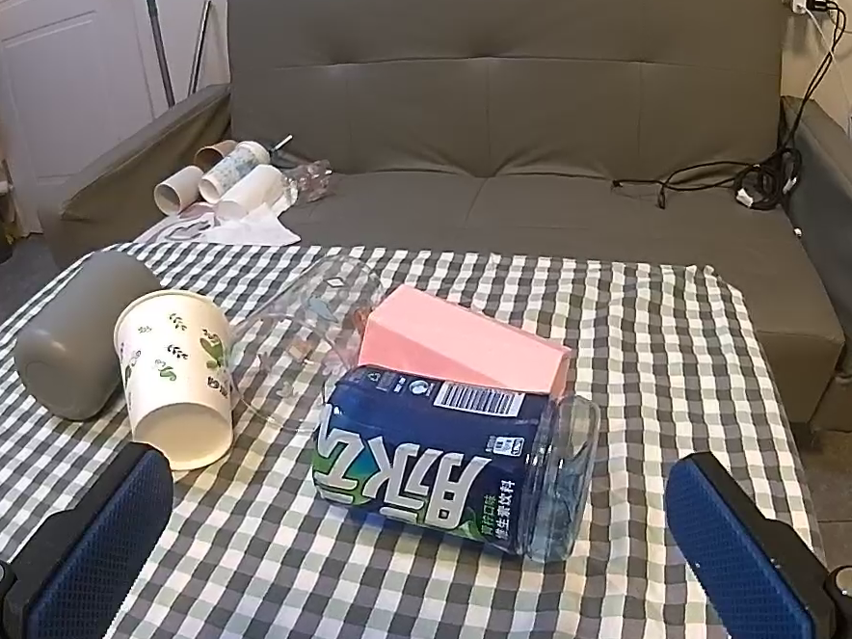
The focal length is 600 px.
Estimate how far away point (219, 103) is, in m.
1.258
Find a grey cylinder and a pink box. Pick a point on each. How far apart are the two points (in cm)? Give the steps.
Grey cylinder: at (66, 360), depth ~ 29.6 cm
Pink box: at (424, 333), depth ~ 28.9 cm
Difference across the image ~ 20.7 cm
Depth difference = 29.6 - 28.9 = 0.7 cm
Straight-line distance = sqrt(difference across the image**2 + depth difference**2) = sqrt(20.7**2 + 0.7**2) = 20.7 cm
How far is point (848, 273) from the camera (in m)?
0.686
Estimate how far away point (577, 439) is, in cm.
21.2
